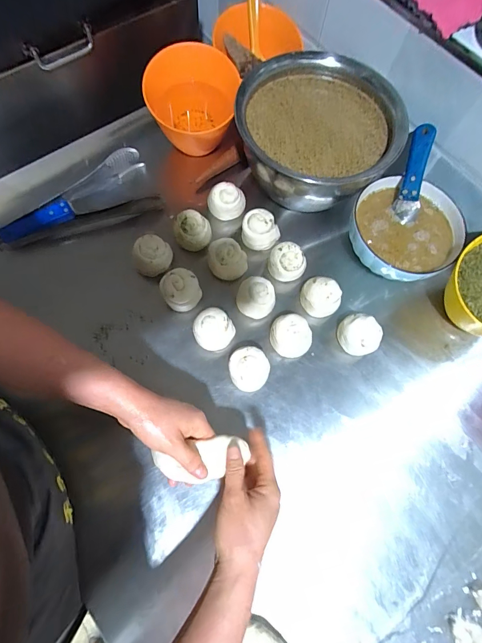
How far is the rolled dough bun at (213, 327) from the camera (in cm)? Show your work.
Edges: (213, 307), (213, 352)
Real span: about 6.8 cm
Span in the image = 352 - 307 = 45 px
Focal length: about 340 px
Distance from the camera = focal length * real span / span in the image = 340 * 6.8 / 45 = 51.4 cm
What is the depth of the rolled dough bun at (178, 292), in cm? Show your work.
Edges: (171, 269), (191, 310)
Real span: about 7.1 cm
Span in the image = sqrt((191 - 171)^2 + (310 - 269)^2) = 46 px
Distance from the camera = focal length * real span / span in the image = 340 * 7.1 / 46 = 52.5 cm
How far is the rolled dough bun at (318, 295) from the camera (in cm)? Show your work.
Edges: (299, 297), (341, 297)
Real span: about 6.8 cm
Span in the image = 341 - 299 = 42 px
Distance from the camera = focal length * real span / span in the image = 340 * 6.8 / 42 = 55.0 cm
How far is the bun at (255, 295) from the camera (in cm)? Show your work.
Edges: (255, 276), (255, 320)
Real span: about 6.8 cm
Span in the image = 320 - 276 = 44 px
Distance from the camera = focal length * real span / span in the image = 340 * 6.8 / 44 = 52.5 cm
